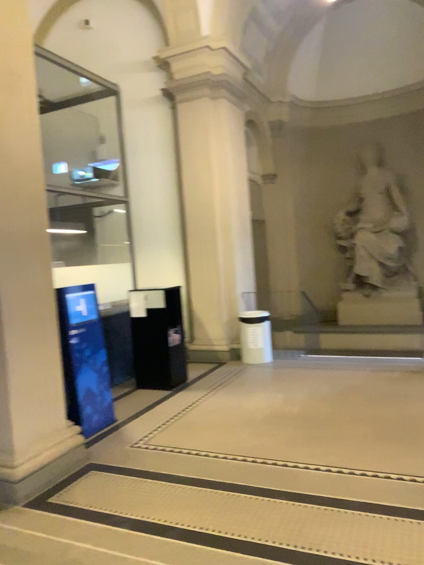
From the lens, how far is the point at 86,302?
441 centimetres

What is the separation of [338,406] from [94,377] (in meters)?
2.37

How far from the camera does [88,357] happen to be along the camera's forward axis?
4441 mm

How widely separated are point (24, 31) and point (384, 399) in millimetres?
4549

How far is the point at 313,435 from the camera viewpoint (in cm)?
396

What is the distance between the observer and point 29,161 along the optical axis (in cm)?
351

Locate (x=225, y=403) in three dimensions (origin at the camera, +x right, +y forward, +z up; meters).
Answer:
(0.15, 4.92, -1.33)

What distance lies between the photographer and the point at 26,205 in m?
3.54

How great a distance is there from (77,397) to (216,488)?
5.91ft

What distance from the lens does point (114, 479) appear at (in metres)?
3.39

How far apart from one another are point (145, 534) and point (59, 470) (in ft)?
3.82

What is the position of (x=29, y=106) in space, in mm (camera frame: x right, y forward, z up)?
(-1347, 3484, 1259)

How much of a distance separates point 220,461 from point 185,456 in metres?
0.30

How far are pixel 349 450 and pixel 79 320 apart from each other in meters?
2.55

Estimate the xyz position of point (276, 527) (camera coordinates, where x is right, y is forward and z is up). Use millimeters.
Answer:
(367, 2662, -1419)

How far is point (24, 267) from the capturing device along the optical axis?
11.5 ft

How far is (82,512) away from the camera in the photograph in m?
2.97

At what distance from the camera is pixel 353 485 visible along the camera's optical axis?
122 inches
